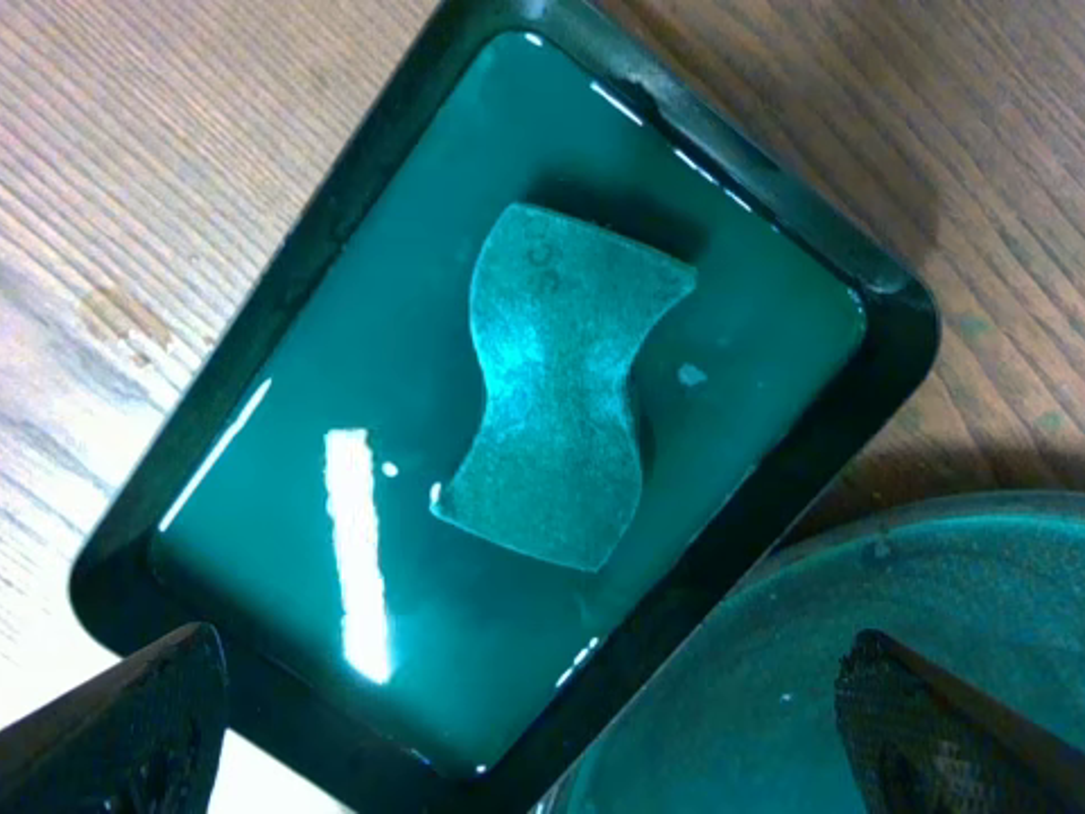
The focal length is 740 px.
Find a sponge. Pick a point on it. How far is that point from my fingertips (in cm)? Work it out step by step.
Where the fingertips would meet: at (523, 667), depth ≈ 9.5 cm
Sponge: at (575, 286), depth ≈ 24.1 cm
Forward = object depth - fingertip depth = 24.1 - 9.5 = 14.6 cm
Right of the fingertips ≈ 1.5 cm
Down from the fingertips ≈ -7.4 cm
Straight-line distance = √(forward² + right² + down²) = √(14.6² + 1.5² + (-7.4)²) = 16.4 cm
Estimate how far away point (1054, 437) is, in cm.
27.8
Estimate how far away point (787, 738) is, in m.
0.304
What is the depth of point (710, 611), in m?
0.264
